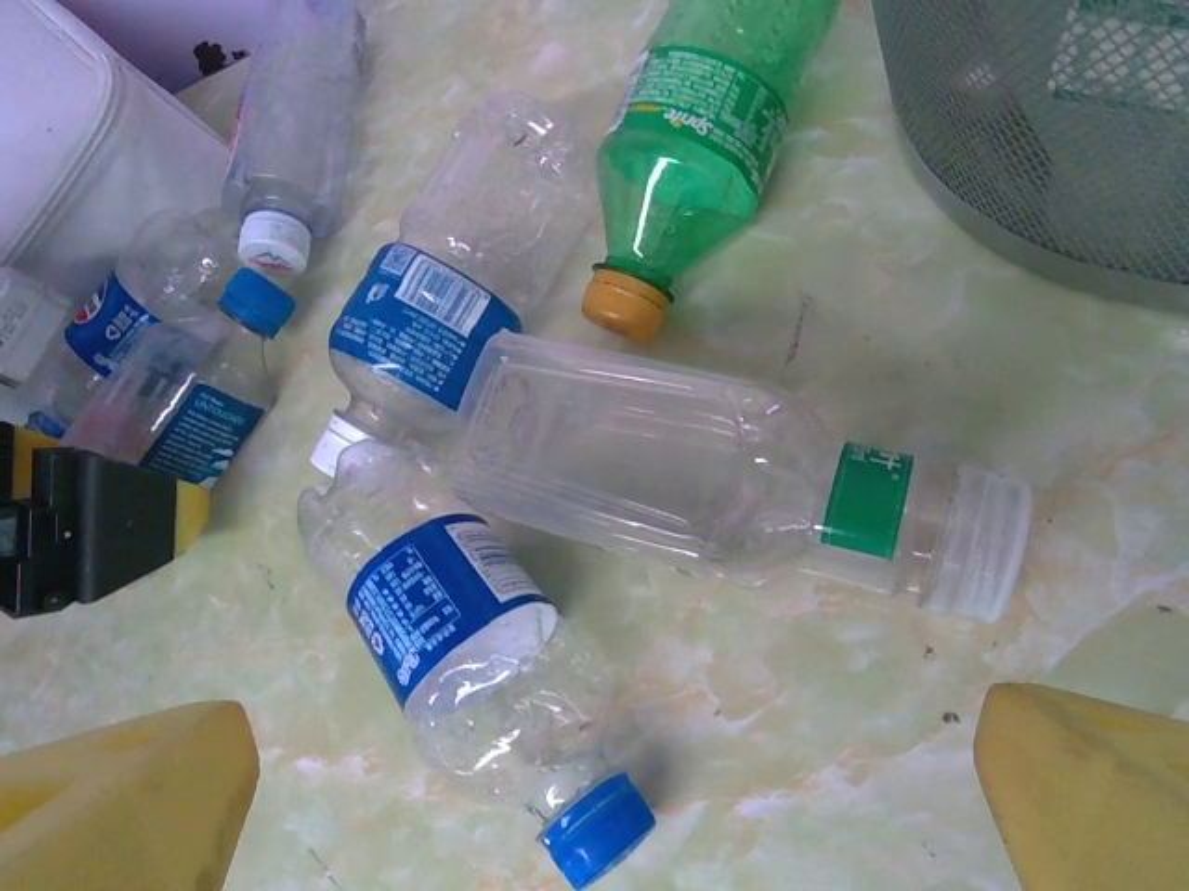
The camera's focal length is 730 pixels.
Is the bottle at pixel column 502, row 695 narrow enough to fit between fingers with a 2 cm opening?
no
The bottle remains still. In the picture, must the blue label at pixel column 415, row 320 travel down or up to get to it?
down
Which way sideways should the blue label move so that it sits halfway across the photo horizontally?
right
